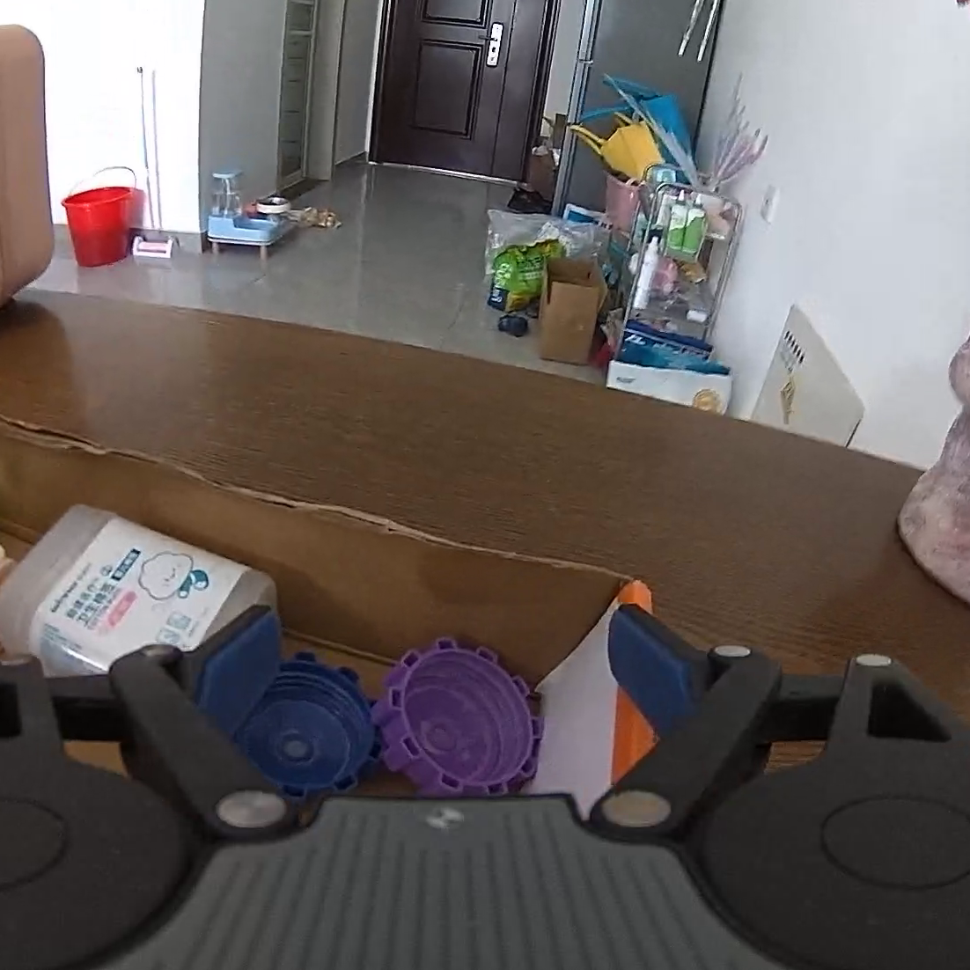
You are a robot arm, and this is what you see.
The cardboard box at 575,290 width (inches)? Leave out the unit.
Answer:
7.1
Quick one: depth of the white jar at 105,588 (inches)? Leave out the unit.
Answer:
7.2
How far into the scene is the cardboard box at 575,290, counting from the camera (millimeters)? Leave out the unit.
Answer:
1951
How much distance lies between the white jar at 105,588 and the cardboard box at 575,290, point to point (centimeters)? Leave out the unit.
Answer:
192.6
